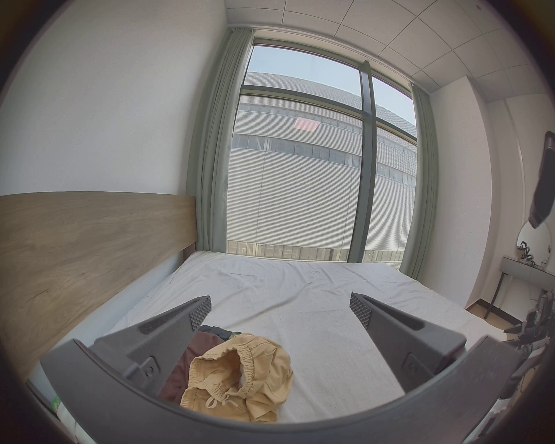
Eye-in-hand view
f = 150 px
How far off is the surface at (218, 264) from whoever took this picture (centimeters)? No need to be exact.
104 cm

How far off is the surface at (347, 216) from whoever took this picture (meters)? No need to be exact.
1.51 m

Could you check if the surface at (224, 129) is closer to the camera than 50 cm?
nope

